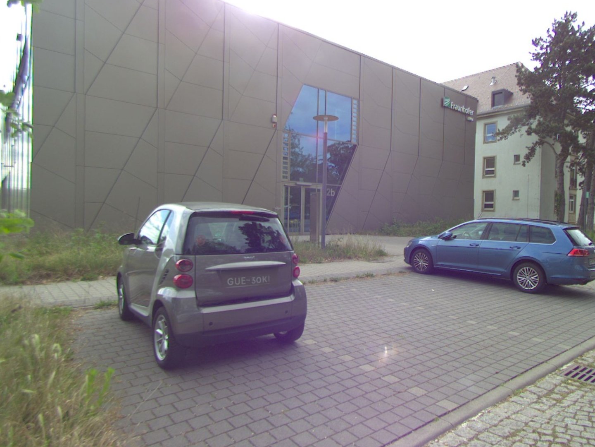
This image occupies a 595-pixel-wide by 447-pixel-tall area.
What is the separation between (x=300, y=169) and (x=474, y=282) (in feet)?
126

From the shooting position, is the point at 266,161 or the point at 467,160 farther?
the point at 467,160

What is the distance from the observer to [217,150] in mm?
17958

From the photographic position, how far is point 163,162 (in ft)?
54.7

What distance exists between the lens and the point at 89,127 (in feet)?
49.8

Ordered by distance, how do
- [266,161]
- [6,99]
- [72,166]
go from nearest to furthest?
[6,99] → [72,166] → [266,161]

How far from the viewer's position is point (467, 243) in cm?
922

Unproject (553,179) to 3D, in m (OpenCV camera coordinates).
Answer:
(25.19, -4.21, 38.41)

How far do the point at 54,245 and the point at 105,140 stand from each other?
7.23m

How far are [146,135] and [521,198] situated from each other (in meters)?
35.7

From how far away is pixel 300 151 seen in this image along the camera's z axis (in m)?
49.9

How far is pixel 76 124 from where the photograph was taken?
48.9 feet

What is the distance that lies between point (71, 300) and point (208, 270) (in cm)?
362

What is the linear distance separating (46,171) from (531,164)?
39.0 m

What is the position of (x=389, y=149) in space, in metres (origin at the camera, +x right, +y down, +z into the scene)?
(5.55, -4.28, 24.33)

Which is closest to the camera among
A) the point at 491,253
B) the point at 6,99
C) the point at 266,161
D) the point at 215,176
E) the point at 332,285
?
the point at 6,99

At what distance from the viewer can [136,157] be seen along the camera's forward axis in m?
16.1

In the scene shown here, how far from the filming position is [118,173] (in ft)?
51.7

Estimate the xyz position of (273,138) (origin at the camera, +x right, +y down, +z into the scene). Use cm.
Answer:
(-108, -386, 1956)

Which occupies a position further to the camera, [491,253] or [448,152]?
[448,152]

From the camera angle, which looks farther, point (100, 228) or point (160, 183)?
point (160, 183)

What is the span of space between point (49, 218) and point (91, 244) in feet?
19.6

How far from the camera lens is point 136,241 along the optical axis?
5.29 metres
